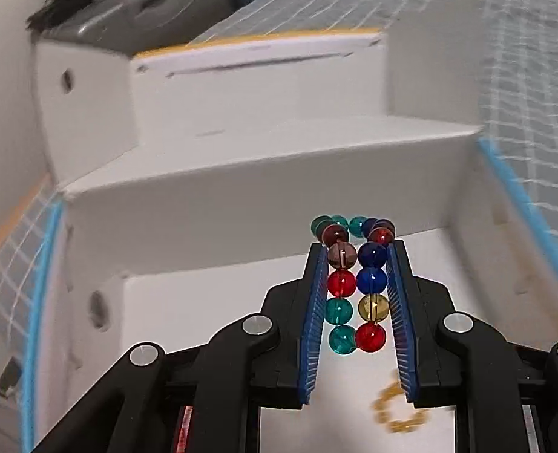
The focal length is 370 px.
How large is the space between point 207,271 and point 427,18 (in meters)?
0.329

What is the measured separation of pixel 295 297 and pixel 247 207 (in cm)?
19.6

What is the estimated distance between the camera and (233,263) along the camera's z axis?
346 millimetres

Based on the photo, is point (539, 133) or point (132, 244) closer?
point (132, 244)

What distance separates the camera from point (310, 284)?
10.1cm

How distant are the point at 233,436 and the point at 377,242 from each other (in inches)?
3.29

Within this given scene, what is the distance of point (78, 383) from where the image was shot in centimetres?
22.5

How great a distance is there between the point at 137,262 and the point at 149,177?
110 millimetres

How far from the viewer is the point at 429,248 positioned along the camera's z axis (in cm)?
33.1

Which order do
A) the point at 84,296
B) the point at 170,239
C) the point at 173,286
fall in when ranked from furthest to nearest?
the point at 173,286 → the point at 170,239 → the point at 84,296

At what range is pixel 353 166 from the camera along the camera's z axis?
0.266m

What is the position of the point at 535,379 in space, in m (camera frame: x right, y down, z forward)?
(0.052, 0.036, 0.061)

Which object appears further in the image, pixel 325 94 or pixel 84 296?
pixel 325 94

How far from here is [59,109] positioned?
0.852ft

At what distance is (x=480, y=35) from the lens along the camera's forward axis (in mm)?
225

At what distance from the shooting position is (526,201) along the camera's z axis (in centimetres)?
21.0

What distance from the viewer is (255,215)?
29.6 cm

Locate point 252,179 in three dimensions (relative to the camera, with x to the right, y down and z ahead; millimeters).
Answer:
(-20, -33, 266)

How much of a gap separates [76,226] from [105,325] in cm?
8.6

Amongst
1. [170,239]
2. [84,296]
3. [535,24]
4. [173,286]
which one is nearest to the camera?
[84,296]

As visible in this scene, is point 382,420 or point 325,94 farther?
point 325,94

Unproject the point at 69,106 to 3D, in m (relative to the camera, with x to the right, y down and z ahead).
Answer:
(-0.189, -0.094, 0.277)

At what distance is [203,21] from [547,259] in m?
0.817
